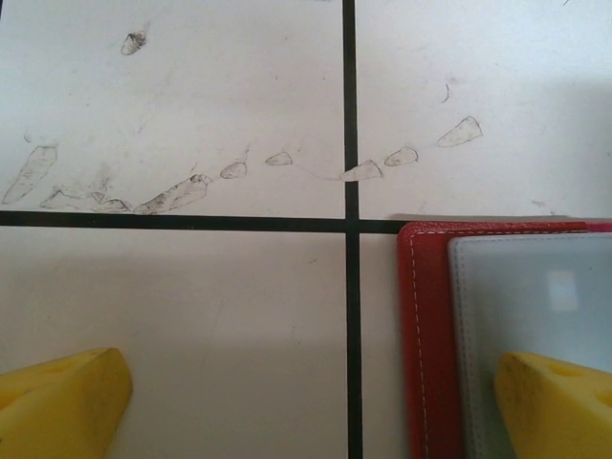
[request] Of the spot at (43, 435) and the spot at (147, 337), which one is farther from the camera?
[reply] spot at (147, 337)
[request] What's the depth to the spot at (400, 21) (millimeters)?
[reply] 118
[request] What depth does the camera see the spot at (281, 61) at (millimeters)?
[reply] 111
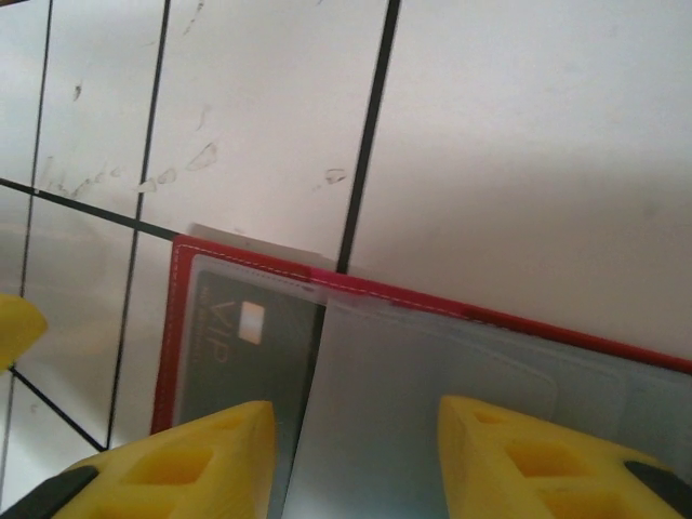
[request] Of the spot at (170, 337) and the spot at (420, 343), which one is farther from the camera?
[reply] spot at (170, 337)
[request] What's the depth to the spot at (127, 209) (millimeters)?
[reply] 174
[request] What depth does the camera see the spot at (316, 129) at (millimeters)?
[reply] 121
